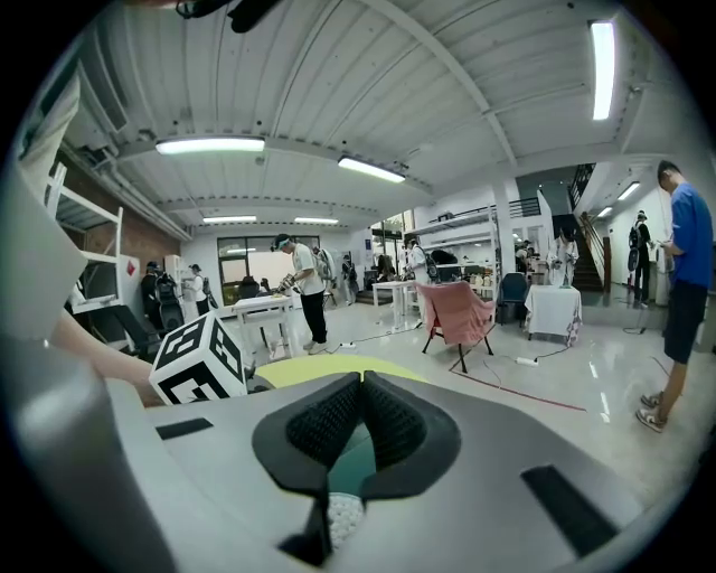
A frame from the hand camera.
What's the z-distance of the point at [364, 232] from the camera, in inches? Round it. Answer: 245 inches
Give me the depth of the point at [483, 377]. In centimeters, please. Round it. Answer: 132 centimeters
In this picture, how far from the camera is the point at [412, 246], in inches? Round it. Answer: 112 inches
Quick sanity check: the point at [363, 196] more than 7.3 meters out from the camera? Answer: Nope
